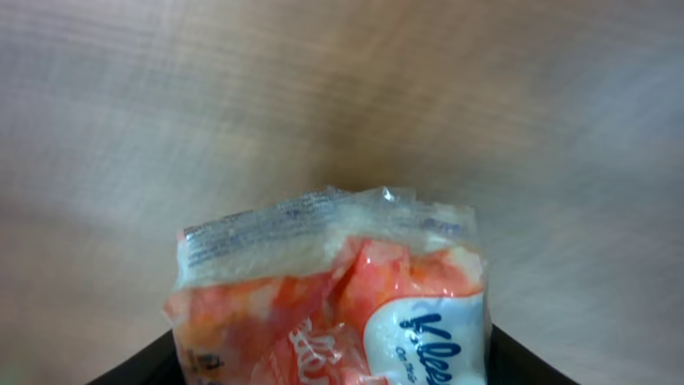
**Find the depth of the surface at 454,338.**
6 cm.

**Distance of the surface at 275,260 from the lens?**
7 cm.

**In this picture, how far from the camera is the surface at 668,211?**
11 cm.

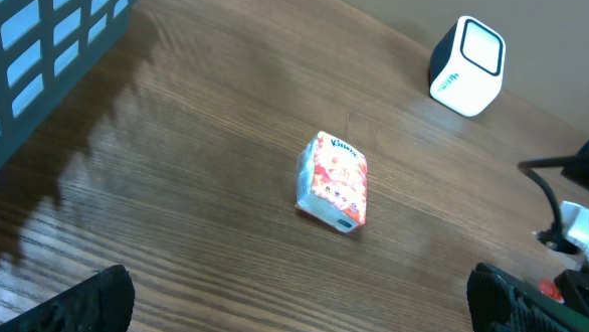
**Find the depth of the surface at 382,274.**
26 cm.

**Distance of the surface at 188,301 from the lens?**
20 cm.

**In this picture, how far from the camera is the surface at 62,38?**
18 cm.

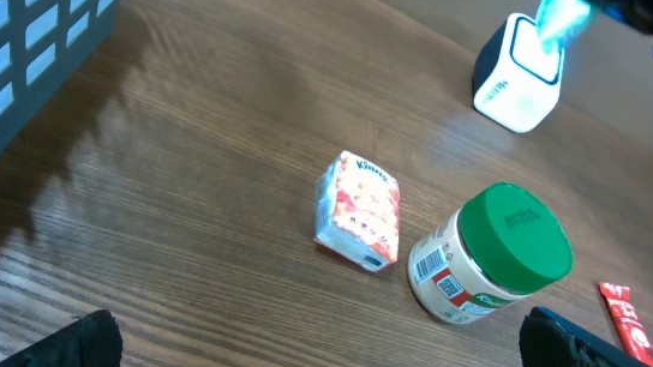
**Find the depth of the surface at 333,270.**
26 cm.

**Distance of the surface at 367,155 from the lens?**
34 cm.

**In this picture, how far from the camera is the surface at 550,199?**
43 cm.

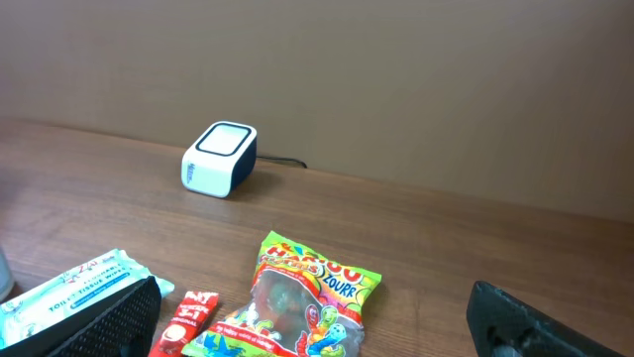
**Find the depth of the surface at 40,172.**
53 cm.

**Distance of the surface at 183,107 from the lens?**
65 cm.

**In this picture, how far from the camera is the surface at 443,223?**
51 cm.

